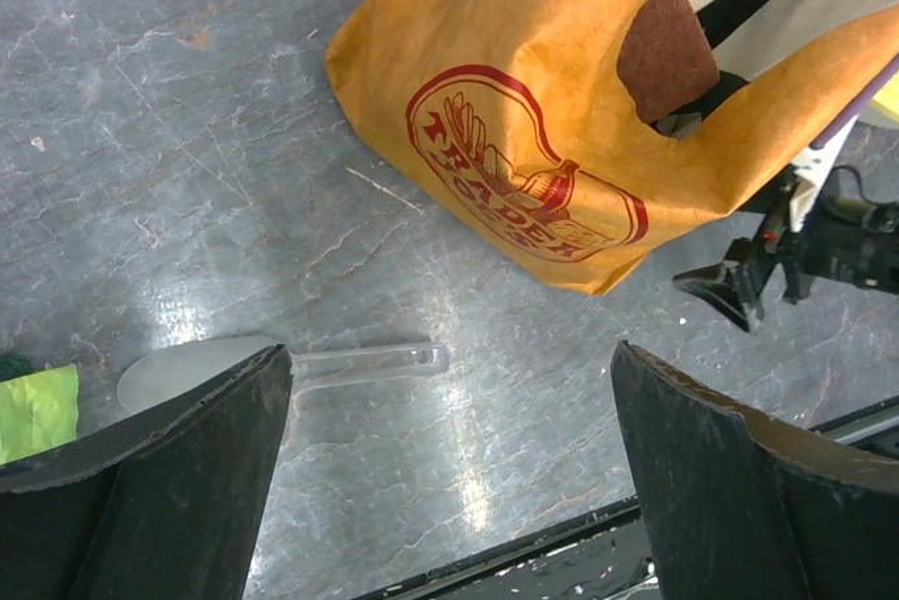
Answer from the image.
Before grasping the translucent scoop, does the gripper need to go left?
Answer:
Yes
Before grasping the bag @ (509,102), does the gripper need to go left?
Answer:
No
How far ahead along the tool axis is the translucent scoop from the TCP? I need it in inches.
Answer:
5.1 in
